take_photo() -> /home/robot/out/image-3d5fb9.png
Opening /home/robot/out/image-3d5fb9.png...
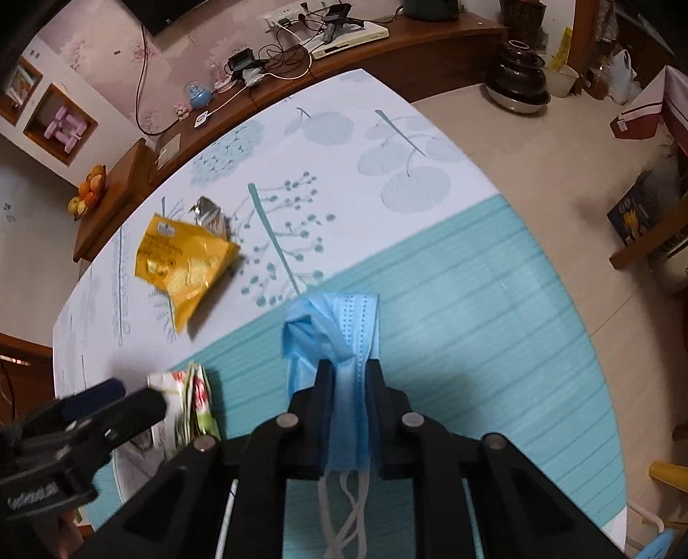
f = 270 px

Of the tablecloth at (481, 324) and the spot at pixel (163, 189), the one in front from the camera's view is the tablecloth at (481, 324).
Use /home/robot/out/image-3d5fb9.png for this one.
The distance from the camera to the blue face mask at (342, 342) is twelve centimetres.
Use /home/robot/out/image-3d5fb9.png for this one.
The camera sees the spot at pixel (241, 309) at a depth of sixteen centimetres.
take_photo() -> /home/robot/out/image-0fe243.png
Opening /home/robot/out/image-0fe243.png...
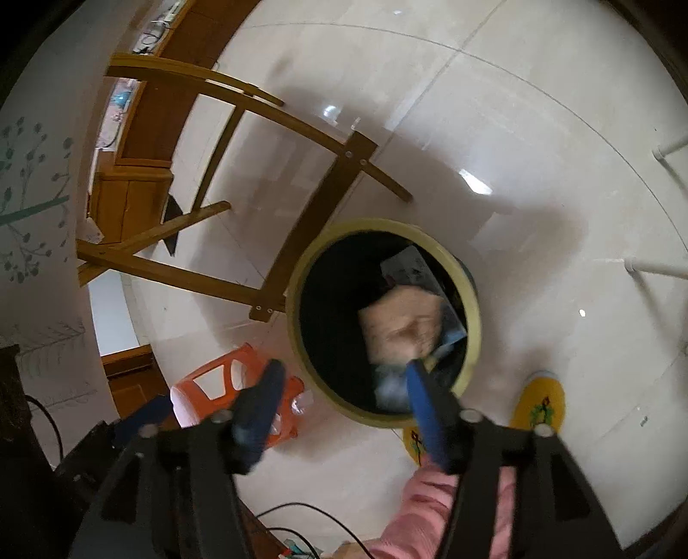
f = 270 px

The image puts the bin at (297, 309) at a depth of thirty-four centimetres.
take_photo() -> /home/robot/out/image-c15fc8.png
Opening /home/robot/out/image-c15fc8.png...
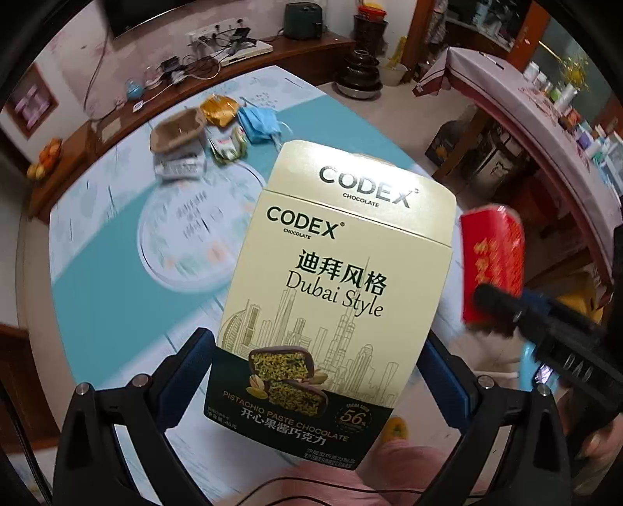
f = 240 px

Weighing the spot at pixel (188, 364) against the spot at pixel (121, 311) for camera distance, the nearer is the spot at pixel (188, 364).
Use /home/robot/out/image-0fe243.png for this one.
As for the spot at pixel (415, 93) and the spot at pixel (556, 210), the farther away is the spot at pixel (415, 93).
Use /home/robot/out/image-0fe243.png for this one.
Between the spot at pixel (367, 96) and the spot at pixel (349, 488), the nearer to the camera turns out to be the spot at pixel (367, 96).
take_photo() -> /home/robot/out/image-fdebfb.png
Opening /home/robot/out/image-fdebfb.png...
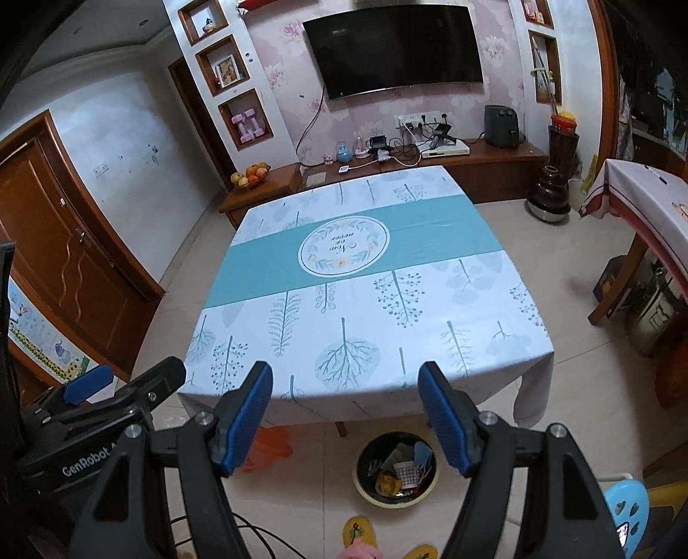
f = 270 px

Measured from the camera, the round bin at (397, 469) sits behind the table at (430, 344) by twenty-six centimetres.
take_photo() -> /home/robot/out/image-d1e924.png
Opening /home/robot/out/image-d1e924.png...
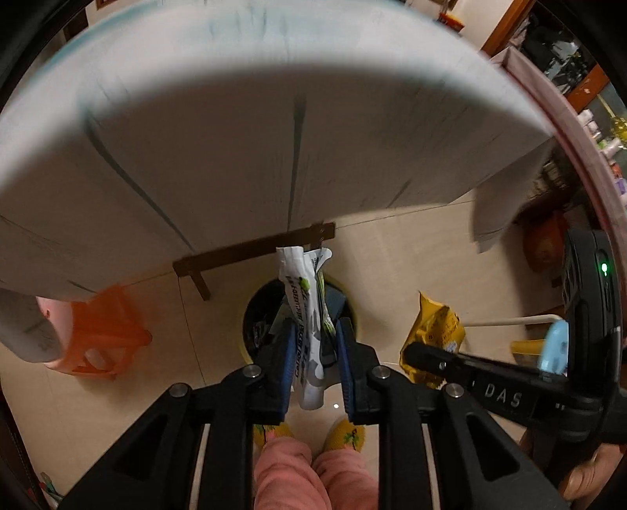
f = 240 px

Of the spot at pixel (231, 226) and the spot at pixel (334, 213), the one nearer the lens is the spot at pixel (231, 226).
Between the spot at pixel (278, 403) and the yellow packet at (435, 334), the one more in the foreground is the spot at pixel (278, 403).
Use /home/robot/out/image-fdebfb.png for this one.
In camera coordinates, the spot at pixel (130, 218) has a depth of one hundred sixty-two centimetres.
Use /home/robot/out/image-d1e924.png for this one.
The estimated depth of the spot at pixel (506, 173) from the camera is twenty-two centimetres.
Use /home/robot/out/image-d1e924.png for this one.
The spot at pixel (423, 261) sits eighty centimetres from the camera.
